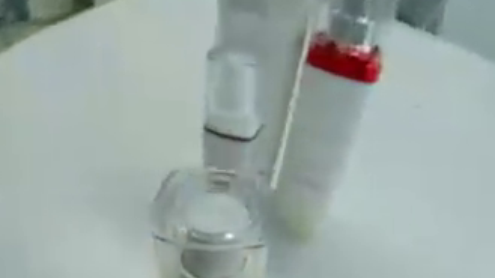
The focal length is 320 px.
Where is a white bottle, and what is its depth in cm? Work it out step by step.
Position in the image: (230, 126)
Opposite edges: (206, 109), (256, 112)
Span in pixels = √((256 − 206)² + (112 − 109)²) = 50 px
Physical span ≈ 2.5 cm
Distance = focal length × physical span / span in pixels = 320 × 2.5 / 50 = 16.0 cm
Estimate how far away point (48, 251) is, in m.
0.194
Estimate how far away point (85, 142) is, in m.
0.285
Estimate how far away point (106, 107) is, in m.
0.331
